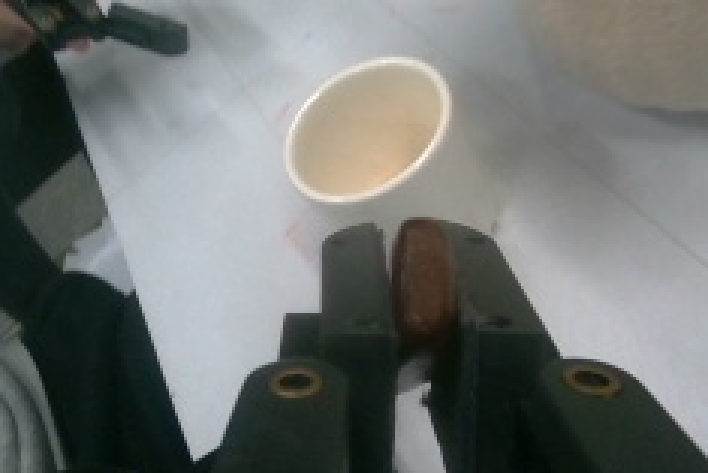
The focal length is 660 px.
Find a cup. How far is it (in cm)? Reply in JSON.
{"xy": [381, 152], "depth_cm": 27.2}
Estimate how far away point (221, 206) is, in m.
0.345
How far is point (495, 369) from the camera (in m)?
0.078
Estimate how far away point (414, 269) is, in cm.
9.2
